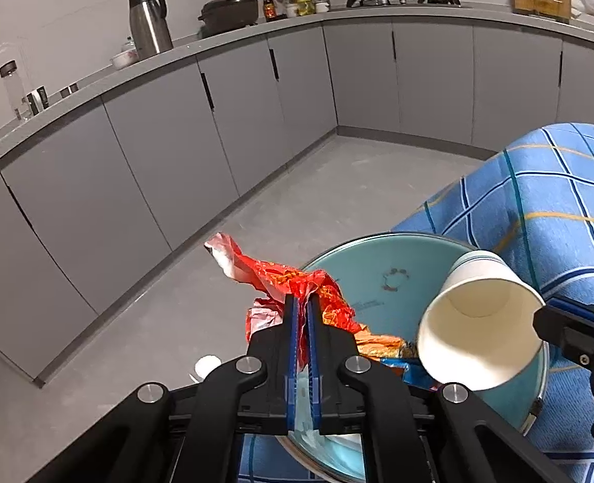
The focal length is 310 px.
[request] Pixel [492, 1] vs pixel [84, 325]: how much deeper into the scene is the first in millimetres?
[reply] Roughly 212 millimeters.
[request] Pixel [228, 100] vs pixel [320, 321]: how much deeper into the scene is the first in millimetres?
[reply] Roughly 1064 millimeters.
[request] How far is pixel [481, 109] from where the picture was taken in millimetres?
[reply] Roughly 1243 millimeters.
[request] how far away is pixel [137, 288] from the camera in this shot
(in millimetres)
[reply] Roughly 1121 millimeters.
[request] Find the distance between pixel [433, 54] and the camera. (in millimetres)
[reply] Roughly 1209 millimeters.
[request] Say how far pixel [481, 109] is from pixel [84, 325]. (in millimetres)
[reply] Roughly 1958 millimeters.
[request] Pixel [433, 54] and pixel [137, 288]: distance in millimetres?
[reply] Roughly 1679 millimeters.
